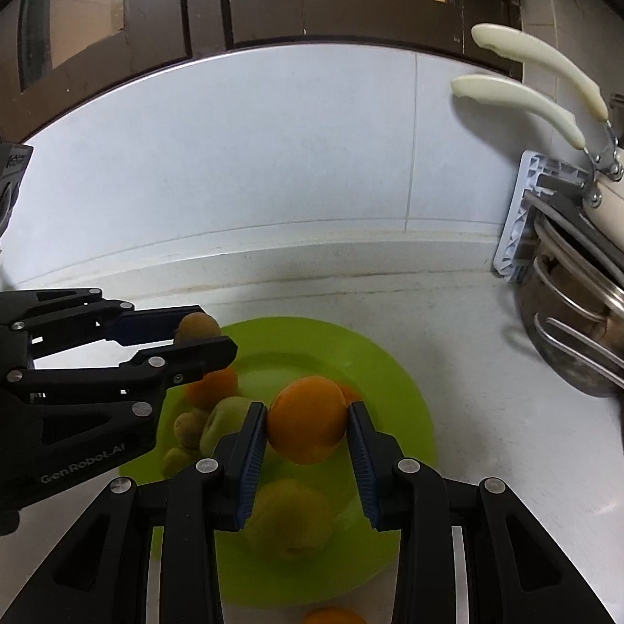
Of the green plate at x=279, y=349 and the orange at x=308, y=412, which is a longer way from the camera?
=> the green plate
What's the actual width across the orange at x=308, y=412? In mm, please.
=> 30 millimeters
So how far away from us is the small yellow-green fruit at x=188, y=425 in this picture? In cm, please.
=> 17.7 centimeters
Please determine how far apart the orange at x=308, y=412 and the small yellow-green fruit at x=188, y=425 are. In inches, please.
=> 4.3 inches
